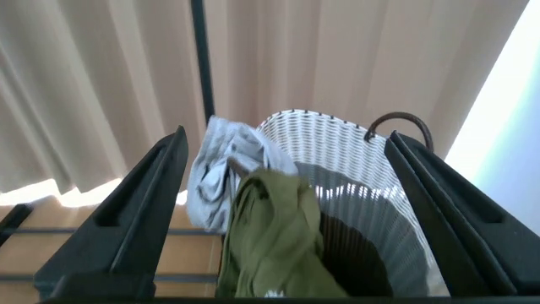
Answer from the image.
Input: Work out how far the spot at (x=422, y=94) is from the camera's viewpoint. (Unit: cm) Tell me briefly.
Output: 80.8 centimetres.
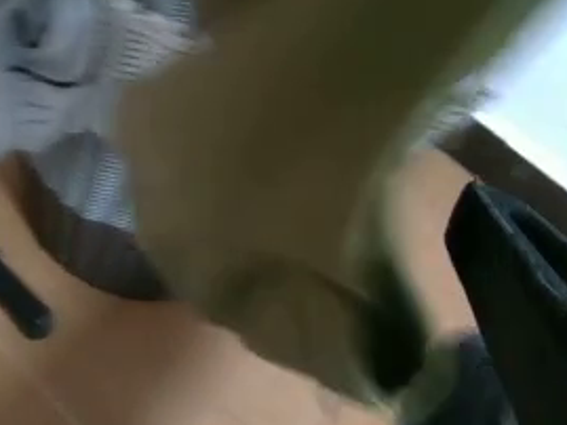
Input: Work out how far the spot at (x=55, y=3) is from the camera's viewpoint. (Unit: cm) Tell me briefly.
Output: 56.7 centimetres.
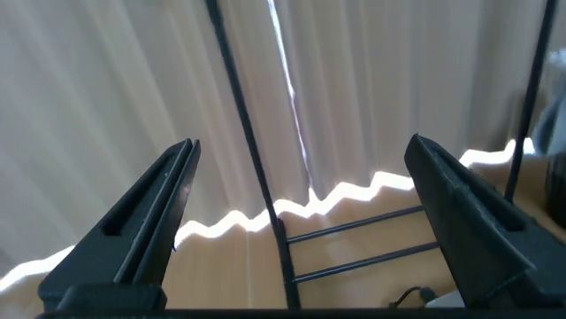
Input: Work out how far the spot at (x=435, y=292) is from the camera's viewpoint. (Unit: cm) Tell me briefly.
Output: 80.9 centimetres.
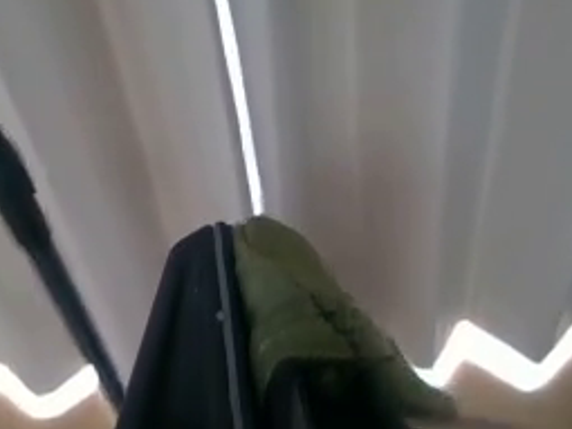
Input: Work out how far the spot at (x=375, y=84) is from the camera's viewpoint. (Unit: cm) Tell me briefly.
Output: 82.4 centimetres.
